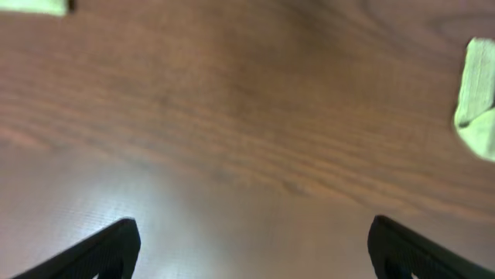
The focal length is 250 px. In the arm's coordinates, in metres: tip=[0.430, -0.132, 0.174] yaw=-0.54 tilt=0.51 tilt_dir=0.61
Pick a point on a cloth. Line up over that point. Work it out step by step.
Cloth: at (475, 112)
Going straight down, the gripper lands at: (211, 171)
Gap right in the image ~ 0.339 m
Gap up in the image ~ 0.072 m
Image right, in the arm's axes = (cos(yaw), sin(yaw)) = (cos(-0.54), sin(-0.54)) = (0.858, -0.514)
Image up, in the arm's axes = (-sin(yaw), cos(yaw)) = (0.514, 0.858)
Move = gap right * image right + gap up * image up = 0.339 * (0.858, -0.514) + 0.072 * (0.514, 0.858) = (0.328, -0.112) m
Goal = tip + move = (0.430, -0.132) + (0.328, -0.112) = (0.758, -0.244) m
Distance to move = sqrt(0.328**2 + (-0.112)**2) = 0.347 m
Lined up before the move (within 0.02 m)? 0.347 >= 0.02, so no
